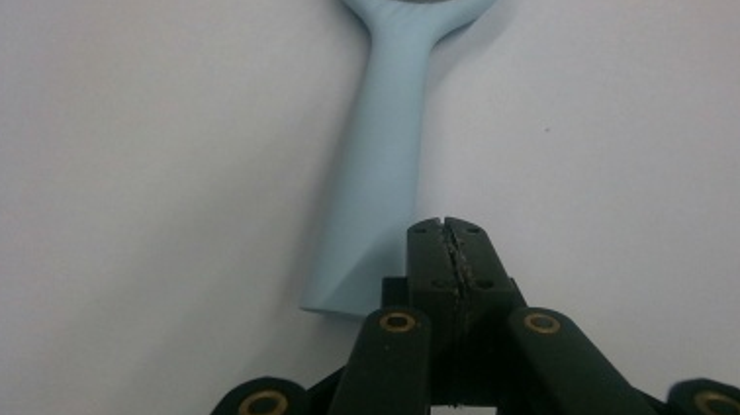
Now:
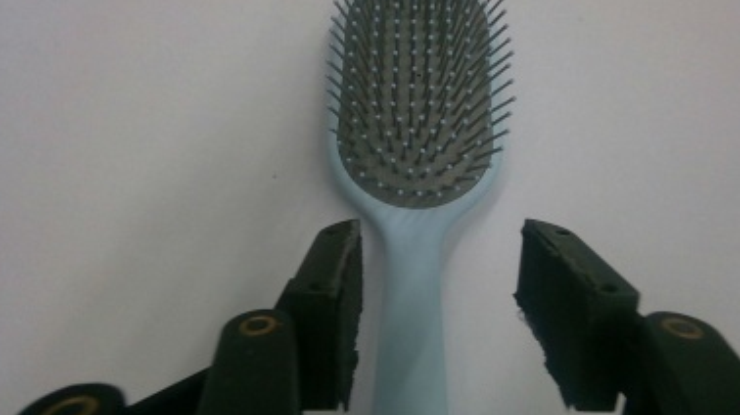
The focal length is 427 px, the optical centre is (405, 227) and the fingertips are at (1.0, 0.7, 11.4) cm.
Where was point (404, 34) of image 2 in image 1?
out of view
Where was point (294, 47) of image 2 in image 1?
out of view
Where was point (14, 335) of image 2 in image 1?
out of view
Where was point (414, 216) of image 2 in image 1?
[406, 9]
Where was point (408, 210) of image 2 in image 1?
[401, 3]
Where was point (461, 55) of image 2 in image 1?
out of view
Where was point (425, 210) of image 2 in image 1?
[419, 5]
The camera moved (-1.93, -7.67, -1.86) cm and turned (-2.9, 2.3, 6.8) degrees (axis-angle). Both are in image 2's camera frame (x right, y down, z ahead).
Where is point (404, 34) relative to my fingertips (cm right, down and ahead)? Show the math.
In image 1: out of view, so can't triangulate
Estimated depth ≈ 16.9 cm
Right of the camera = (x - centre x) × depth / focal length = (404 - 405) × 16.9 / 427 = 0.0 cm
Down from the camera = (y - centre y) × depth / focal length = (34 - 227) × 16.9 / 427 = -7.6 cm
Offset = (right, down, depth) - fingertips = (0.0, -7.6, 16.9) - (1.0, 0.7, 11.4) = (-1.0, -8.3, 5.5) cm
Would the fingertips close on that exact spot? no
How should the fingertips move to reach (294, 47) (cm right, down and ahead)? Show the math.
In image 1: out of view, so can't triangulate
Estimated depth ≈ 19.9 cm
Right of the camera = (x - centre x) × depth / focal length = (294 - 405) × 19.9 / 427 = -5.2 cm
Down from the camera = (y - centre y) × depth / focal length = (47 - 227) × 19.9 / 427 = -8.4 cm
Offset = (right, down, depth) - fingertips = (-5.2, -8.4, 19.9) - (1.0, 0.7, 11.4) = (-6.2, -9.1, 8.5) cm
Would the fingertips close on that exact spot? no
